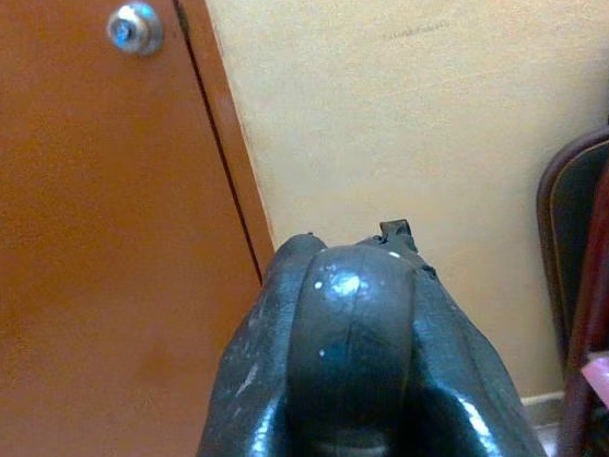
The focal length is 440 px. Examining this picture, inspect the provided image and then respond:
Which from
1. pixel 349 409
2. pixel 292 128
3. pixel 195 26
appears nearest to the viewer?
pixel 349 409

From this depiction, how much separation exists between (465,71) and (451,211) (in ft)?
0.687

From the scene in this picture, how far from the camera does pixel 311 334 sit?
0.060 metres

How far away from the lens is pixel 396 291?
64 mm

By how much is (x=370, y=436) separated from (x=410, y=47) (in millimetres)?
591

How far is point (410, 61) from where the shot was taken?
22.87 inches

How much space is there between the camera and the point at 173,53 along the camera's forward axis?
22.52 inches

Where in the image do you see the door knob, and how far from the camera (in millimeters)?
[133,26], 538 millimeters

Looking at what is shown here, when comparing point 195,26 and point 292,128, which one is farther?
point 292,128

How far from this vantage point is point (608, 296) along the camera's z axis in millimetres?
608

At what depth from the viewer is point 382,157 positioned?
25.41 inches

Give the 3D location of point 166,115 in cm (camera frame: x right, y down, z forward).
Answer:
(-18.9, -15.6, 61.2)

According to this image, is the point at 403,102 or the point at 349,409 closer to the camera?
the point at 349,409

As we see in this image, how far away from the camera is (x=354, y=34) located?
0.564m

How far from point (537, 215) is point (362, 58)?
366 millimetres

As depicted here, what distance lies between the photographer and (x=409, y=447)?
0.060 metres

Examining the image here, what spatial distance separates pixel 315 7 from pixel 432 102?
200mm

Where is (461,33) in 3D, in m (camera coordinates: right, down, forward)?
(0.203, -0.252, 0.566)
